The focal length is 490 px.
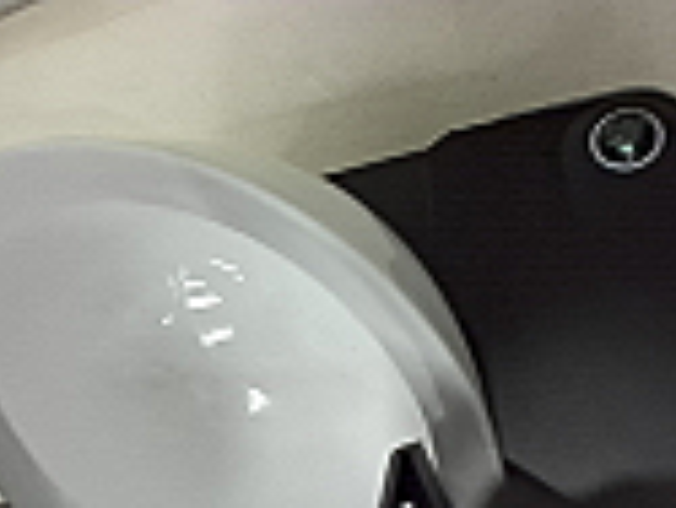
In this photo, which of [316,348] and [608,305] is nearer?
[316,348]

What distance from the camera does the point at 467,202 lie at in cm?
44.2

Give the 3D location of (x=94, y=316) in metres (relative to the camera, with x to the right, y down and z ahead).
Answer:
(-0.092, 0.024, 0.194)

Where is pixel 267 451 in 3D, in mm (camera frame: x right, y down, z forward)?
(-27, 78, 194)

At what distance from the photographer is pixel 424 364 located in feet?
0.54

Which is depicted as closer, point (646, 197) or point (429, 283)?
point (429, 283)

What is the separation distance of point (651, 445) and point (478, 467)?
260mm

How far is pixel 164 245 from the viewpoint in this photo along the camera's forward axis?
18.0 cm

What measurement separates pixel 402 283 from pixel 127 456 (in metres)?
0.14

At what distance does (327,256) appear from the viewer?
158 mm

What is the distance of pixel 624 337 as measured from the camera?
1.198 feet

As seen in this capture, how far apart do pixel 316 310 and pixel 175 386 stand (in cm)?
6.5

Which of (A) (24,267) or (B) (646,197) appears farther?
(B) (646,197)

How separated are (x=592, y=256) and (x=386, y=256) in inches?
11.45

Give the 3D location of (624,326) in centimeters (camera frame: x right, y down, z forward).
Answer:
(22.4, 5.7, 36.6)

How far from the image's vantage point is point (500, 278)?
16.27 inches

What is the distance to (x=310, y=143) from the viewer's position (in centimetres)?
79.2

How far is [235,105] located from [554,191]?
0.62 meters

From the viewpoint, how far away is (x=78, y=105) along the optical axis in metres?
0.97

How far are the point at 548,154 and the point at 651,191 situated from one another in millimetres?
87

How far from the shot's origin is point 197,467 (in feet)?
0.65
